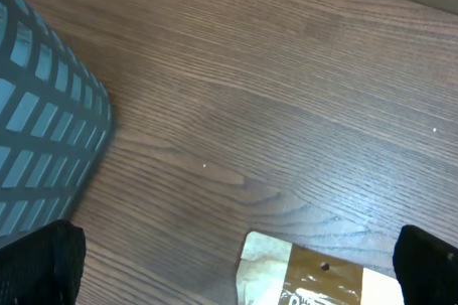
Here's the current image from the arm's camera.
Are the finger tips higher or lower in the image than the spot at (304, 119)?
Lower.
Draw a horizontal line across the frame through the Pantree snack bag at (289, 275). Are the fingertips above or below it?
Above.
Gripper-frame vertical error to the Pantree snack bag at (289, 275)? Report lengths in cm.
18.0 centimeters down.
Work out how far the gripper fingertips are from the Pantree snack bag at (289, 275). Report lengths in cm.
22.9 centimeters.
